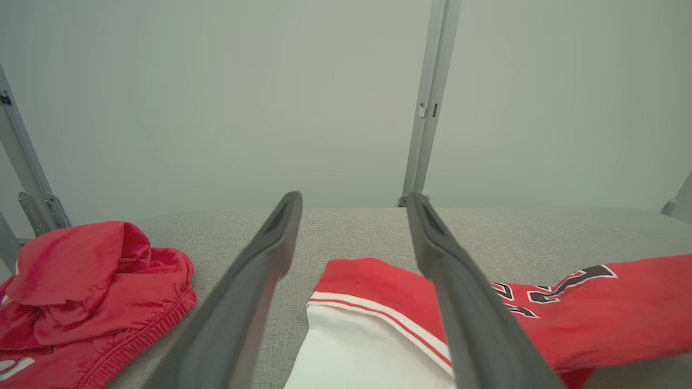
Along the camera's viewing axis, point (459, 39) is 62 centimetres out.
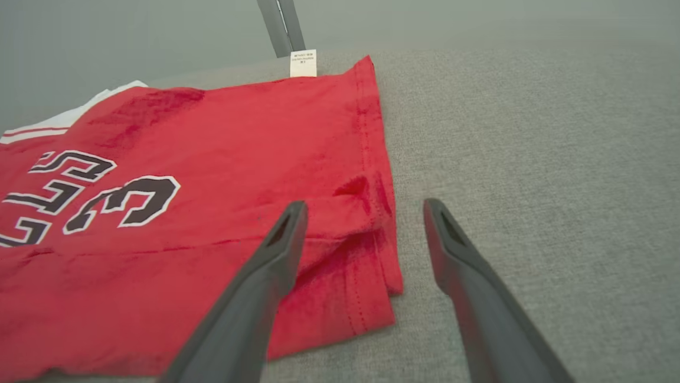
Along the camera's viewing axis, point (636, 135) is 17 centimetres out.
